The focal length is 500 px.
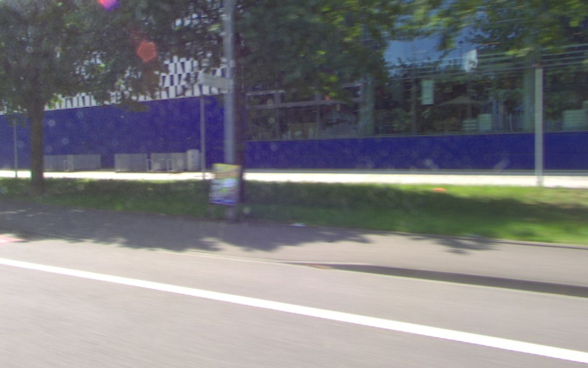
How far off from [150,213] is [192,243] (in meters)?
4.00

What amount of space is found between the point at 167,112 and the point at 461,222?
2662cm

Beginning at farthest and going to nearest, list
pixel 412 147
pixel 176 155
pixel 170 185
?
pixel 176 155 > pixel 412 147 > pixel 170 185

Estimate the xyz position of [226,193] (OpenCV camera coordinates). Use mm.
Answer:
(-1518, 207, 11013)

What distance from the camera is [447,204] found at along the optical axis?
15.4 meters

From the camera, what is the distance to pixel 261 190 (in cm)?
1894

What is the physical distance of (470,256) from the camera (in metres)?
7.56

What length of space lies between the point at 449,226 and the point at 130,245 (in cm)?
590

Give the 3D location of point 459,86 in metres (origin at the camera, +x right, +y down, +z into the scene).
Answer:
(12.10, -7.03, 38.35)

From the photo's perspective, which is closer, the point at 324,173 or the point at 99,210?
the point at 99,210

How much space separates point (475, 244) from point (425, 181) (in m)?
13.2

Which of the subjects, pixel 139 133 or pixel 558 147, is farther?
pixel 139 133

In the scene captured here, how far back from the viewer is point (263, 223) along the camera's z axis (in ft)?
35.0

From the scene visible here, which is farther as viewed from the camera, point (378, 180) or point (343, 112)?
point (343, 112)

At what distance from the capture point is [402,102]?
37.2 m

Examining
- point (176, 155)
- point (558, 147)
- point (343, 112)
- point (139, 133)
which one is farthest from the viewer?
point (343, 112)

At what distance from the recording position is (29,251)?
8274 millimetres

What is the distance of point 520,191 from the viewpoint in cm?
1711

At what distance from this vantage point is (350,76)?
1145 centimetres

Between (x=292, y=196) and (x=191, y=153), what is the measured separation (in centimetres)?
1522

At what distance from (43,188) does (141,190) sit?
409 centimetres

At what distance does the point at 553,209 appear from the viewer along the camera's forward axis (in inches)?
562

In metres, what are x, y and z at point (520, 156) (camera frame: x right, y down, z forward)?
(10.60, -1.27, 24.96)
